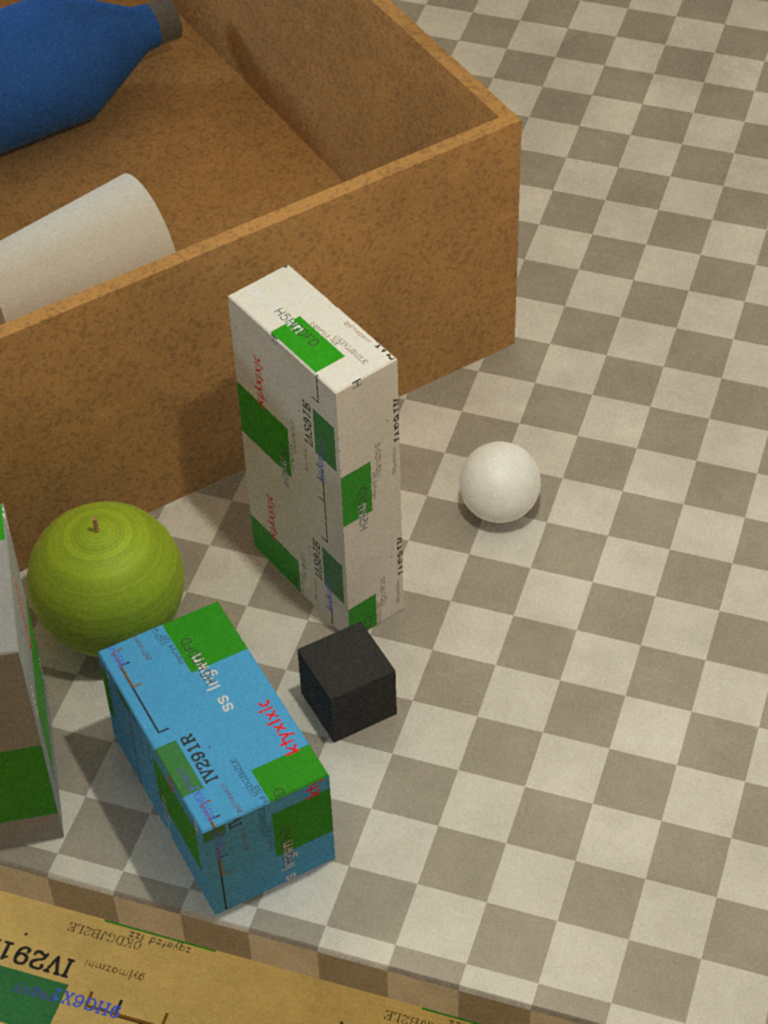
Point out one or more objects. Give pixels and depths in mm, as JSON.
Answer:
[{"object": "ball", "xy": [499, 482], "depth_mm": 1158}, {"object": "box", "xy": [320, 447], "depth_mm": 1040}]

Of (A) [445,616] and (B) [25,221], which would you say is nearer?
(A) [445,616]

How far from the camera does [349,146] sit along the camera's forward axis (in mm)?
1357

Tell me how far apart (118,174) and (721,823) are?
0.621 meters

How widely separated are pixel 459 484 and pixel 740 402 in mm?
190

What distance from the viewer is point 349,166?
1371 millimetres

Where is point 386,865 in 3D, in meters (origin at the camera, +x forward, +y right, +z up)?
(1.042, 0.001, -0.175)

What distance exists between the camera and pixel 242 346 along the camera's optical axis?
1058 millimetres

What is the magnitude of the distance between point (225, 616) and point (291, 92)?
1.578ft

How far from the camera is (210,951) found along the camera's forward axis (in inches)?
81.86

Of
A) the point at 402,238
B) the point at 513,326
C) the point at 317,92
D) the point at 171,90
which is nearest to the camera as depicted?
the point at 402,238

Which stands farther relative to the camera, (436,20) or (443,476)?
(436,20)

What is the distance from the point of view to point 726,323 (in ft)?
4.251

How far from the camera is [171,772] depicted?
0.993 meters

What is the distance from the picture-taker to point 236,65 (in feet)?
4.815

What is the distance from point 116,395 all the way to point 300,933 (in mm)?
305

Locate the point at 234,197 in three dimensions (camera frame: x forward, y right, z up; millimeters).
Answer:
(1382, -98, 207)

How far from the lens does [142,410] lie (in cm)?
114.5
